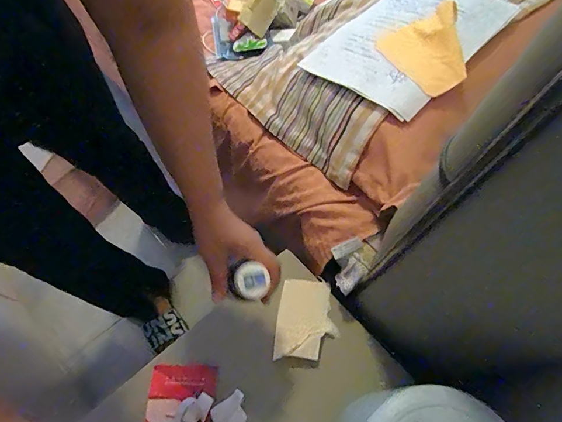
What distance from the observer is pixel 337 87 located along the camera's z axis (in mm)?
554

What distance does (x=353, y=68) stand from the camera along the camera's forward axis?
55.7 centimetres

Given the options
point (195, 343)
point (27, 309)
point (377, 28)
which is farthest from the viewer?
point (27, 309)

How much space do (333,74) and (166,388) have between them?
52.6 centimetres

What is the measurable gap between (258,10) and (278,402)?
71.8 centimetres

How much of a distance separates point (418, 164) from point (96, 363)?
1001 millimetres

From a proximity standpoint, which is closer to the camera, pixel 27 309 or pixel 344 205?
pixel 344 205

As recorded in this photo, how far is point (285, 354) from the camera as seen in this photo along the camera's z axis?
52.2 centimetres

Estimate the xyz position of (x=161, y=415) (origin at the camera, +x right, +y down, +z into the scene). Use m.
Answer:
(-0.166, 0.283, 0.497)

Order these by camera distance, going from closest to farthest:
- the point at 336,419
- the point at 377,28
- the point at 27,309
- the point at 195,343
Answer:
the point at 336,419 < the point at 195,343 < the point at 377,28 < the point at 27,309

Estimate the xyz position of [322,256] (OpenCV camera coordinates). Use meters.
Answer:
(0.066, 0.071, 0.569)

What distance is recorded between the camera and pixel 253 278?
40.9cm

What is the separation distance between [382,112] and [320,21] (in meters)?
0.352

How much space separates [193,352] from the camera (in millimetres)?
537

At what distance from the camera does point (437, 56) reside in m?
0.538

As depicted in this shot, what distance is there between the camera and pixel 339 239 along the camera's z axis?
0.542m

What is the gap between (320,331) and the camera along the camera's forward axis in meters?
0.543

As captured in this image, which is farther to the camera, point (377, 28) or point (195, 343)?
point (377, 28)

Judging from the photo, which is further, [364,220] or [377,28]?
[377,28]

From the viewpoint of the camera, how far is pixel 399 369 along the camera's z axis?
0.514 m

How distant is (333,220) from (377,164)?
10.7 centimetres

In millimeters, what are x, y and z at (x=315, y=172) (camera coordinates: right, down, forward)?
(56, -61, 588)

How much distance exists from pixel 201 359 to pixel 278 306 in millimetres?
137
